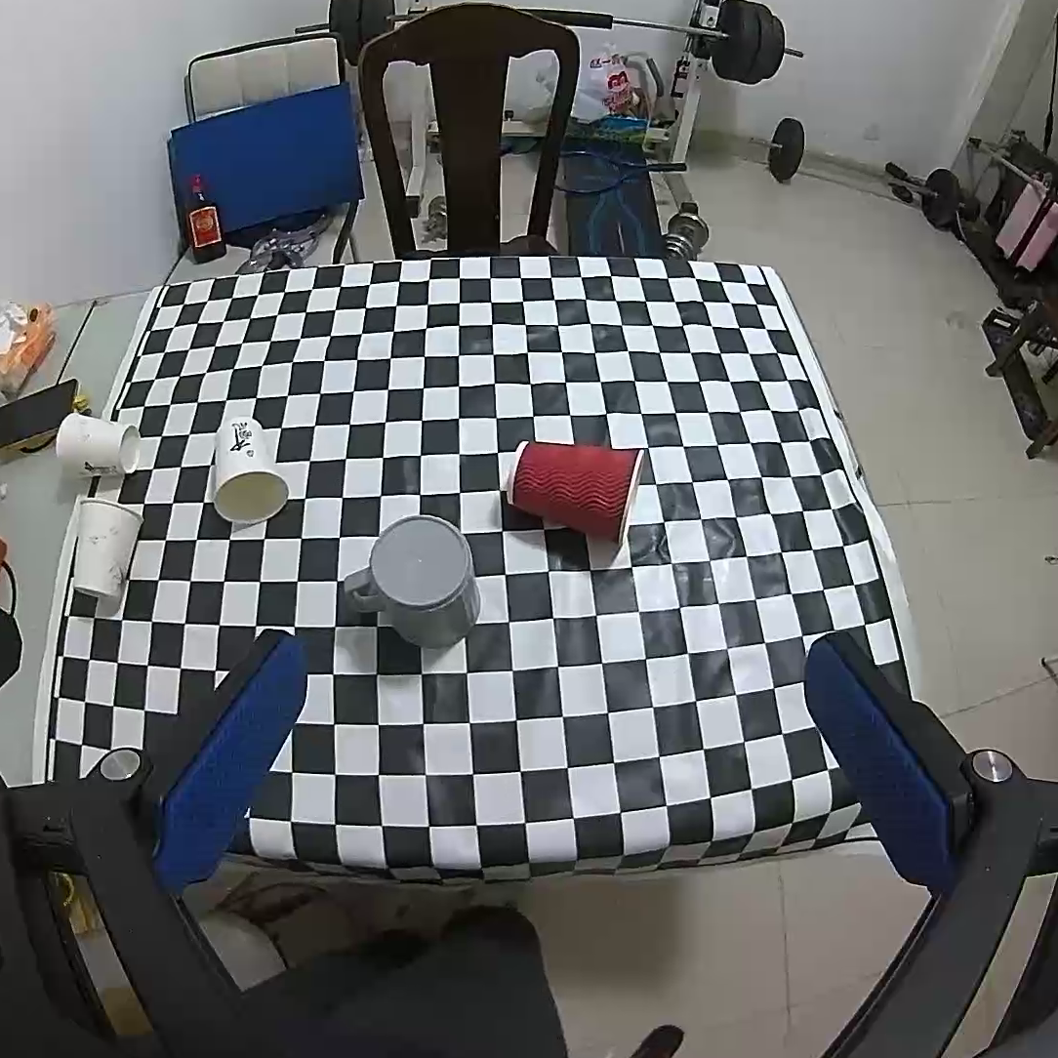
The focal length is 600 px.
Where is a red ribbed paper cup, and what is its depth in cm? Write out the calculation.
Location: (577, 485)
Edge pixels: (515, 464), (633, 498)
Apparent size = √((633 − 515)² + (498 − 464)²) = 123 px
Actual size ≈ 11.0 cm
Depth = focal length × actual size / apparent size = 600 × 11.0 / 123 = 53.7 cm
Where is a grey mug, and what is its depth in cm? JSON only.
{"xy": [420, 583], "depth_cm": 43.3}
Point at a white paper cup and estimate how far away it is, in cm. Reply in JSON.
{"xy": [246, 485], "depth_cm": 51.5}
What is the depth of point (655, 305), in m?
0.753
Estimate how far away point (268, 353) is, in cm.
66.7
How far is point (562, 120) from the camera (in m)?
1.097
